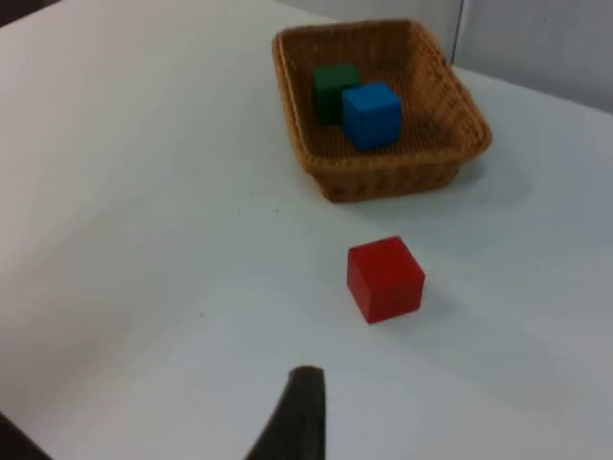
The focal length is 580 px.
<question>What's the depth of the point at column 137, row 224 in this frame? Give it in centimetres.</question>
<answer>59.4 cm</answer>
<question>depth of the point at column 304, row 150
Give it in centimetres.</question>
<answer>56.5 cm</answer>
<question>Tell me the distance from the camera to the point at column 218, row 311. Give it in centimetres.</question>
<answer>51.3 cm</answer>
